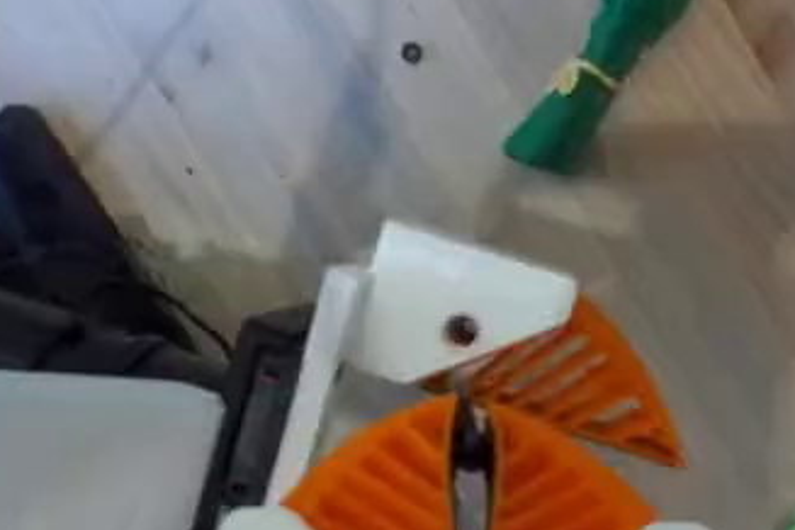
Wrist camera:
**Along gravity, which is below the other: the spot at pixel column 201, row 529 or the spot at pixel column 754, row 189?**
the spot at pixel column 754, row 189

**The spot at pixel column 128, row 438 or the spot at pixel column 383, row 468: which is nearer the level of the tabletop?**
the spot at pixel column 128, row 438

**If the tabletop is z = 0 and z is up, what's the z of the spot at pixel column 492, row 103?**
0.0 inches

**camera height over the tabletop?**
15.8 inches

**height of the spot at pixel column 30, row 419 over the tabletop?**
9.6 inches

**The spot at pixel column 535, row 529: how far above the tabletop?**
11.8 inches

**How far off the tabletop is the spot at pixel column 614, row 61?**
0.9 inches

